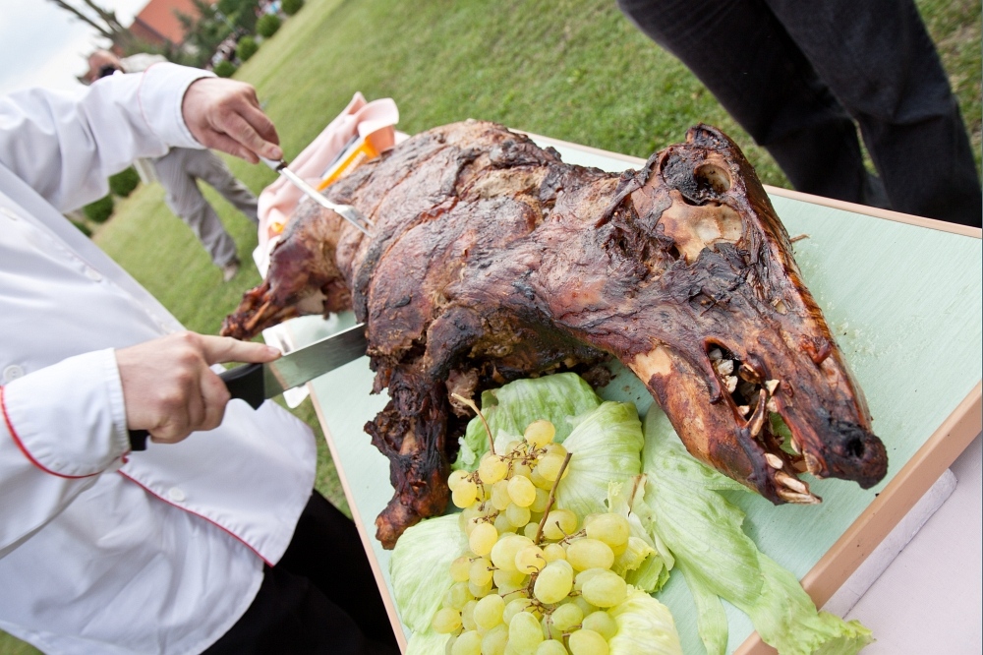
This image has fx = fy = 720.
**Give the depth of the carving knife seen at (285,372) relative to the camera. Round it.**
71 cm

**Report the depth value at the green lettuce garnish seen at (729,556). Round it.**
50 cm

